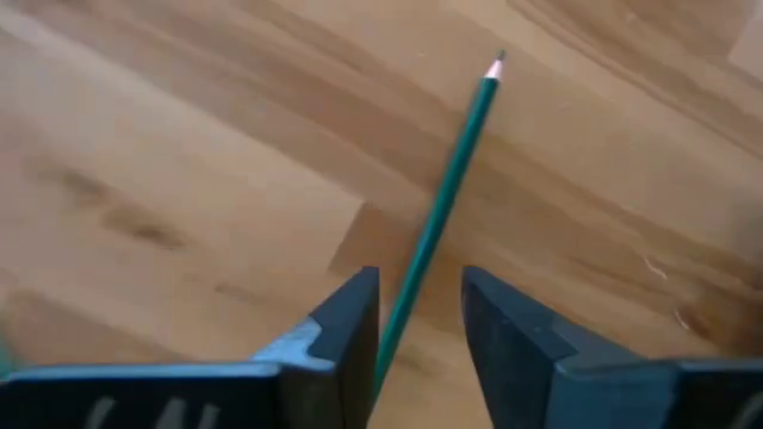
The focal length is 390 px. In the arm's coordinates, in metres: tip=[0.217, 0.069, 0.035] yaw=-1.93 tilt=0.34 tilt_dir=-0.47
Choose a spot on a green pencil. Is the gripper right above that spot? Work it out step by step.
Green pencil: pixel (444, 204)
Spot straight below the gripper: (409, 256)
Error right in the picture ≈ 0.014 m
Error up in the picture ≈ 0.021 m
Picture right, in the arm's axes = (cos(yaw), sin(yaw)) = (cos(-1.93), sin(-1.93)) = (-0.352, -0.936)
Picture up, in the arm's axes = (-sin(yaw), cos(yaw)) = (0.936, -0.352)
Move = error right × picture right + error up × picture up = 0.014 × (-0.352, -0.936) + 0.021 × (0.936, -0.352) = (0.015, -0.020) m
Target = tip + move = (0.217, 0.069) + (0.015, -0.020) = (0.232, 0.049) m
Length of the move = √(0.015² + (-0.020)²) = 0.025 m
Lined up (within 0.02 m)? 0.025 ≥ 0.02, so no
